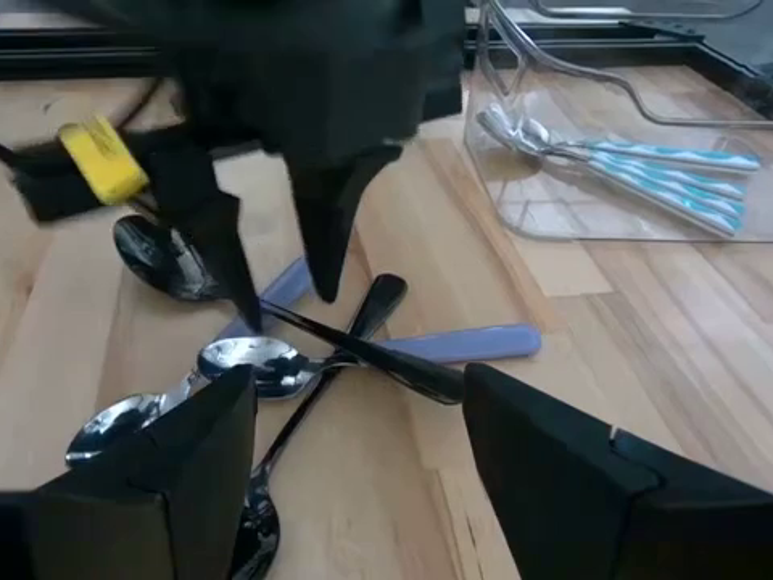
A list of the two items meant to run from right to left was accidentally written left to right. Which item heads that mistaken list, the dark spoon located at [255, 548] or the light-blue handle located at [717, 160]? the dark spoon
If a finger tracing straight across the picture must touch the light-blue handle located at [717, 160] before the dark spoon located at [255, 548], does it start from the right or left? right
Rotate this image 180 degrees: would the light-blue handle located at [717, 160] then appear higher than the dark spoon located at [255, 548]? no
